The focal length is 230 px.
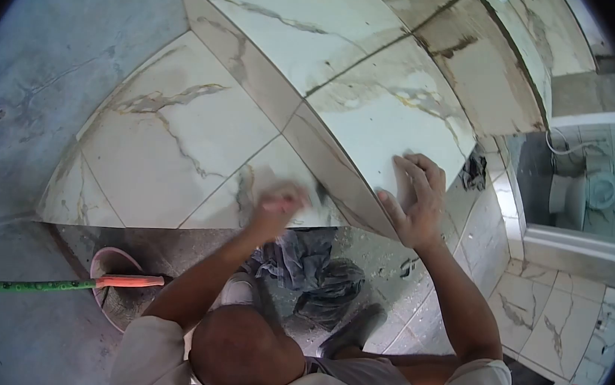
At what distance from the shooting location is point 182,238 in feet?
1.75

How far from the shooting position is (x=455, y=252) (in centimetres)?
77.9

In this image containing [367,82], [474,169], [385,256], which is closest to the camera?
[367,82]

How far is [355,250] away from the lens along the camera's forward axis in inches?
25.53

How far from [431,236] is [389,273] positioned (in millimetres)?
456

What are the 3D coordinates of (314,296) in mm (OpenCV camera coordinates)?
(21, 277, 574)

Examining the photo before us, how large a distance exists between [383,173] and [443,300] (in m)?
0.23

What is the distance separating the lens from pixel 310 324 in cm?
62.4

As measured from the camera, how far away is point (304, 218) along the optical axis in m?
0.49

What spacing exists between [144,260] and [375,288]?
0.71 m

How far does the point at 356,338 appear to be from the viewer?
59.9 centimetres

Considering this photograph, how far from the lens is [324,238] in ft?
1.99

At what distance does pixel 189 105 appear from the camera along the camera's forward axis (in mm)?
422

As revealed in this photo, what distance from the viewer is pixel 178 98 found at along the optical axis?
0.41m

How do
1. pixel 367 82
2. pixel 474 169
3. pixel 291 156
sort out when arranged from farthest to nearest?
pixel 474 169, pixel 291 156, pixel 367 82

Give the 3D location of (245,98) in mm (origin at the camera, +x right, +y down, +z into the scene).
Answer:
(-131, -204, 451)

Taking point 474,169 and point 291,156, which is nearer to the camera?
point 291,156

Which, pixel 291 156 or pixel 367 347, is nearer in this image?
pixel 291 156

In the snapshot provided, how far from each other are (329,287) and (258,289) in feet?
0.63

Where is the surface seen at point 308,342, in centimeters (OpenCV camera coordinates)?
(0.7, 47.6, 62.3)

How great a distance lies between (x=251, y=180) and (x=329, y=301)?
1.318 ft

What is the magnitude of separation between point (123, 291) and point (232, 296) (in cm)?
34.5
